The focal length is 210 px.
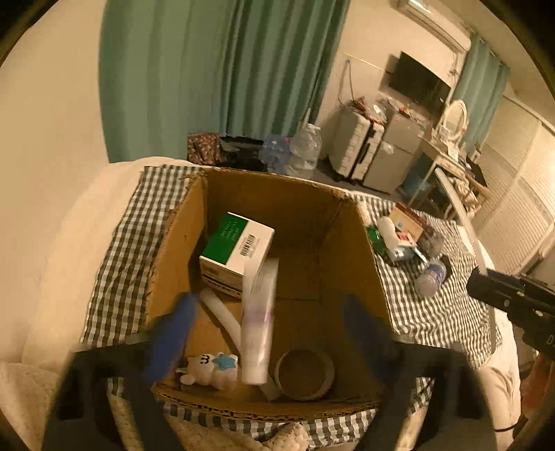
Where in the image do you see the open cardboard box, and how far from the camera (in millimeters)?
(277, 178), 278 millimeters

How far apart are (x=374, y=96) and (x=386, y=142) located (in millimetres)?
522

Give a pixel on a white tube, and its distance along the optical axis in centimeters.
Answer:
[222, 312], 28.7 centimeters

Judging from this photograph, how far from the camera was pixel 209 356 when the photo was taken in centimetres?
22.2

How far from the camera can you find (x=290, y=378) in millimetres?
246

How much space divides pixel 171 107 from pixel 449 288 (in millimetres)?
1239

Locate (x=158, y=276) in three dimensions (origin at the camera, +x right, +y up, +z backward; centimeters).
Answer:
(-9.7, -3.4, -16.8)

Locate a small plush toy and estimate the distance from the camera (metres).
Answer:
(207,367), 0.204 metres

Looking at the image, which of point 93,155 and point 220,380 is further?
point 93,155

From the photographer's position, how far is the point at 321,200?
0.973 ft

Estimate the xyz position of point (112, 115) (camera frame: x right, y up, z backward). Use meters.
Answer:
(-0.495, 0.386, -0.455)

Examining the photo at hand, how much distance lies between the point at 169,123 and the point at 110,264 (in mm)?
799

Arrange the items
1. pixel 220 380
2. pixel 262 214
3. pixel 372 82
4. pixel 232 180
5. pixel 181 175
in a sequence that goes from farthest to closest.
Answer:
pixel 372 82
pixel 181 175
pixel 262 214
pixel 232 180
pixel 220 380

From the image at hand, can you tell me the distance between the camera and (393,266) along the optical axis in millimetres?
422

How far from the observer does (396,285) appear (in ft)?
1.272

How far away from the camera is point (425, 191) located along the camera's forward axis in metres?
1.699

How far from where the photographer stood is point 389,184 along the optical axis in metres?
1.789

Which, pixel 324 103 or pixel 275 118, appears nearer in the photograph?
pixel 324 103

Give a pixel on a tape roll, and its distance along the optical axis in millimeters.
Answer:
[305, 371], 256 millimeters

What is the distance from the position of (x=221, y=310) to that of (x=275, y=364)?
0.109 metres

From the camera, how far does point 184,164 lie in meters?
0.490
